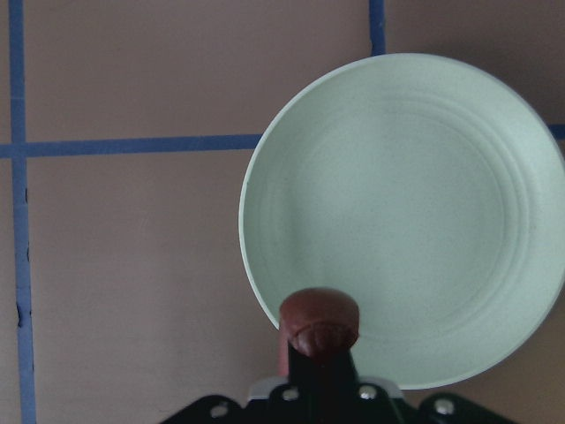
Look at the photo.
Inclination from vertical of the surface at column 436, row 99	58°
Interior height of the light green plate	2.2 cm
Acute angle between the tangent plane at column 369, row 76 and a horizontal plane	46°
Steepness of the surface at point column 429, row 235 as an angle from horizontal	0°
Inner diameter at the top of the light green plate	18.6 cm
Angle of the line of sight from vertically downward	2°
